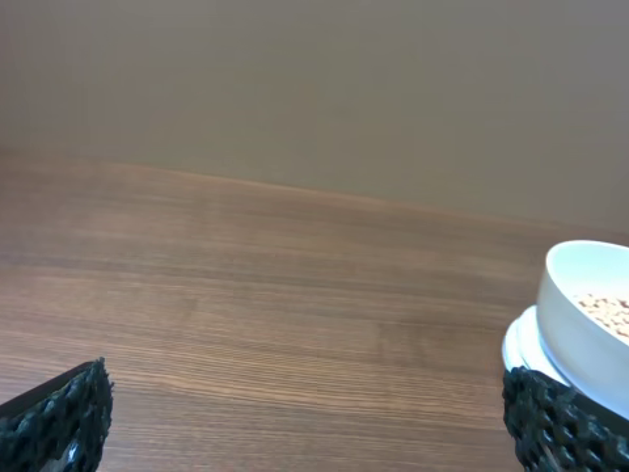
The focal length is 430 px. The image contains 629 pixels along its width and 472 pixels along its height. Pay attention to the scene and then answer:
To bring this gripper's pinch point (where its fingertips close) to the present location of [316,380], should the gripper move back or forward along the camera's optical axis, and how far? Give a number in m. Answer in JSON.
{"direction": "forward", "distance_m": 0.217}

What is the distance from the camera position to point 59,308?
0.34 metres

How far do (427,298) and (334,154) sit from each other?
10.15 inches

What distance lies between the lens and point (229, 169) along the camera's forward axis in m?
0.60

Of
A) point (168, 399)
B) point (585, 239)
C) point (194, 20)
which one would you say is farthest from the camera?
point (585, 239)

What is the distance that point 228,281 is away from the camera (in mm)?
398

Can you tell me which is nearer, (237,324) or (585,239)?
(237,324)

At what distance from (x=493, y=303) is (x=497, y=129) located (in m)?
0.26

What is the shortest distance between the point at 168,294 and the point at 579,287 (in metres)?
0.36

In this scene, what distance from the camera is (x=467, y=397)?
0.32 m

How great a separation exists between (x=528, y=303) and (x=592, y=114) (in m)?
0.30

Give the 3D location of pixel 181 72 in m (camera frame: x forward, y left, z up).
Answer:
(0.537, 0.168, 0.206)

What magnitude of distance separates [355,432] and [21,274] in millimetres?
304

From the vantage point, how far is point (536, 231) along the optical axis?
0.61 m

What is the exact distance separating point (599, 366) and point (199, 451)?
249 millimetres

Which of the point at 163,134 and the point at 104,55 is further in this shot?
the point at 163,134

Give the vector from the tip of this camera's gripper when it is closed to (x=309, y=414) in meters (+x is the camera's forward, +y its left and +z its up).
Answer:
(0.190, 0.003, -0.087)

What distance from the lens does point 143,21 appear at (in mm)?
506

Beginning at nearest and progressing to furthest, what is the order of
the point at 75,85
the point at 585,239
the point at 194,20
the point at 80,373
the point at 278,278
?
the point at 80,373, the point at 278,278, the point at 194,20, the point at 75,85, the point at 585,239

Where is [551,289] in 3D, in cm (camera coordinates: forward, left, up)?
(29.4, -16.5, -3.7)

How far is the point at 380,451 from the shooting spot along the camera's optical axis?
26.9 centimetres

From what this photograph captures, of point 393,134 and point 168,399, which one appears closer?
point 168,399

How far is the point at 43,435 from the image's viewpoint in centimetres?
7.3

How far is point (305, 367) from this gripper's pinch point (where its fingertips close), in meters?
0.23

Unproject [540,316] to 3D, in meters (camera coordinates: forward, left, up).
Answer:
(0.313, -0.168, -0.060)

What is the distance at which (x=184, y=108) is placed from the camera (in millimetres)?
559

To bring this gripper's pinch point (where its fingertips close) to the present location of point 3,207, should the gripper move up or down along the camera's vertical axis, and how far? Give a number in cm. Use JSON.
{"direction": "up", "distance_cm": 6.4}
